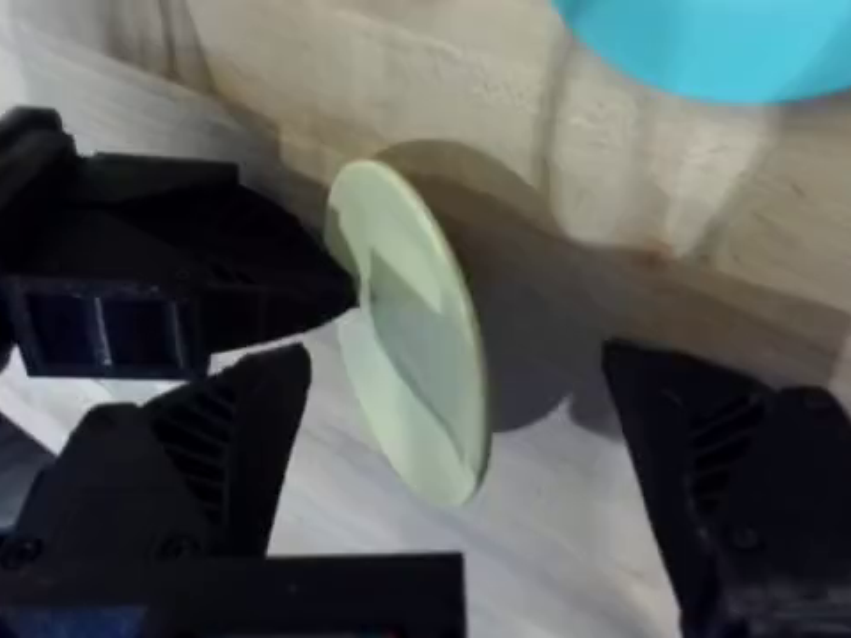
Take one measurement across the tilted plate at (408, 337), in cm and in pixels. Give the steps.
Physical size ≈ 10.8 cm
Edges: (365, 161), (451, 504)
Size in the image = √((451 - 365)² + (504 - 161)²) = 354 px
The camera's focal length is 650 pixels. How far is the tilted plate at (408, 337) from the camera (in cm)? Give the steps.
Depth = focal length · physical size / size in the image = 650 · 10.8 / 354 = 19.8 cm
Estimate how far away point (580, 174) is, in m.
0.18
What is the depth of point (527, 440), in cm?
24.2
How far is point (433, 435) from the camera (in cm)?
20.5
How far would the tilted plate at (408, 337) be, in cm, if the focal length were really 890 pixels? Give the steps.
Depth = focal length · physical size / size in the image = 890 · 10.8 / 354 = 27.2 cm
